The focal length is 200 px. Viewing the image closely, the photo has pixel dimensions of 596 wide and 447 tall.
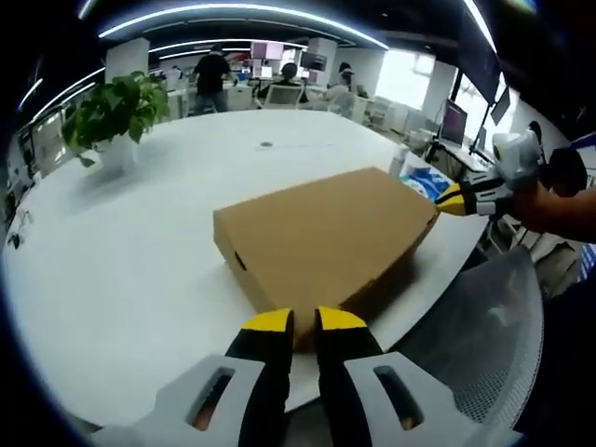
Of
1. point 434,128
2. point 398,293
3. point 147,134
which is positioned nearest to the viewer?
point 398,293

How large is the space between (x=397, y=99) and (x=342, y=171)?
509.5 centimetres

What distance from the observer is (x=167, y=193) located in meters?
0.348

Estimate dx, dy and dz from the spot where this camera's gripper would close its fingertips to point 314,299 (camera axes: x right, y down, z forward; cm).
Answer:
(0.9, 0.8, 1.7)

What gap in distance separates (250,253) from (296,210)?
0.247ft

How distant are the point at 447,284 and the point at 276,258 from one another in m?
0.317

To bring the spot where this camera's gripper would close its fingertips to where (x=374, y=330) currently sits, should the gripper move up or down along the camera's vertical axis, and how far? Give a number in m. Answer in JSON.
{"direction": "down", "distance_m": 0.088}

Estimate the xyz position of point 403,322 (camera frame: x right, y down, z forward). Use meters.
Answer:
(0.137, 0.140, 0.223)

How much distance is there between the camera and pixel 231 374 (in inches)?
2.06

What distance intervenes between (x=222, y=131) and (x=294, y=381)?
77.6 cm

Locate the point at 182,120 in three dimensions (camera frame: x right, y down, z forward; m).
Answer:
(-0.639, -0.525, 0.772)

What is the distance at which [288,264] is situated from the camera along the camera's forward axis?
0.165 m

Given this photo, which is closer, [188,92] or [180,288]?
[180,288]

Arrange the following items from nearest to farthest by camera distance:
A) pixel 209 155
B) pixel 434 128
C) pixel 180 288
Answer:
1. pixel 180 288
2. pixel 209 155
3. pixel 434 128

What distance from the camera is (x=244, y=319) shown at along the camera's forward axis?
0.203 m

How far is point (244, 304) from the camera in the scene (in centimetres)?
21.8

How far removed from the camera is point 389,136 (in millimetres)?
3946

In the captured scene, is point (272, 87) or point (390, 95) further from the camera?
point (390, 95)

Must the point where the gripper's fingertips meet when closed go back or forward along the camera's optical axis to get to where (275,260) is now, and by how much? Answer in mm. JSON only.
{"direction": "forward", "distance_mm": 43}

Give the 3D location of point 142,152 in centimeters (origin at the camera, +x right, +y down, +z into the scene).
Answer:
(-57.6, -24.7, 48.6)

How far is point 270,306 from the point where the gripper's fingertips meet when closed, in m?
0.031

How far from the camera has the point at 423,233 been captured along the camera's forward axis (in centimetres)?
23.6

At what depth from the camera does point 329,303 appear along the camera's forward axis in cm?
14.0

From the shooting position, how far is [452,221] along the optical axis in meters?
0.438

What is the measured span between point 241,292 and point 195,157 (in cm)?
43.6

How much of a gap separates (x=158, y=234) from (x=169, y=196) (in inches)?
4.43

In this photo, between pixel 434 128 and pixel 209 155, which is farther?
pixel 434 128
